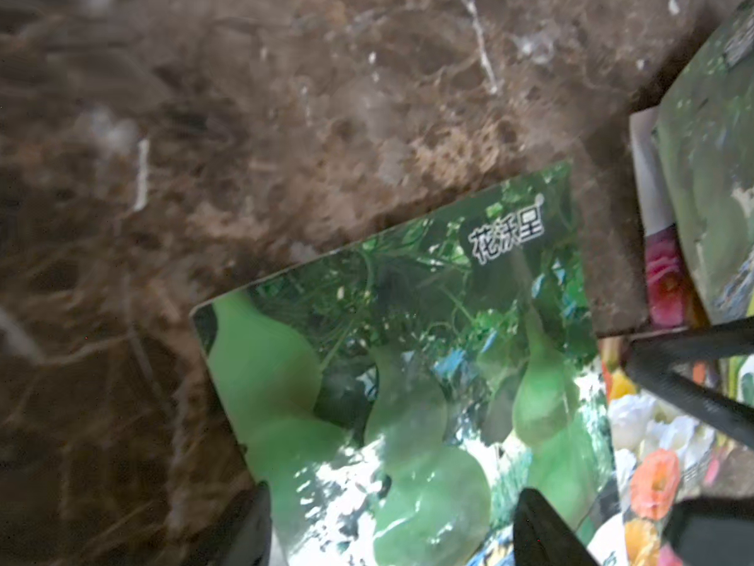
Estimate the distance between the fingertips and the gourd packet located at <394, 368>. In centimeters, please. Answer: 3.1 centimeters
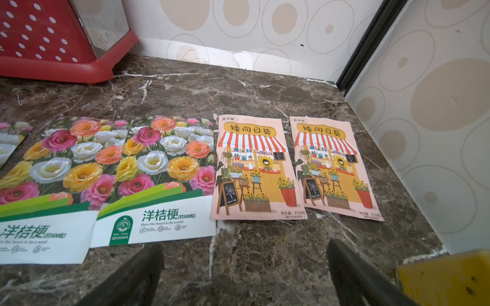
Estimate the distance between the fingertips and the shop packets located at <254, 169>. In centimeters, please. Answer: 14.7 centimeters
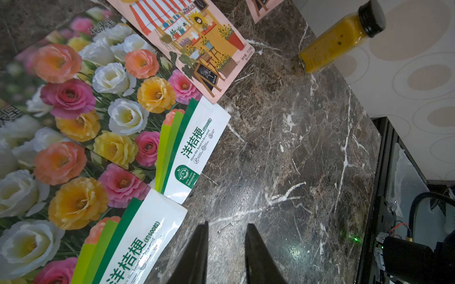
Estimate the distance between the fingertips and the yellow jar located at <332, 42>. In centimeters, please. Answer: 29.2 centimeters
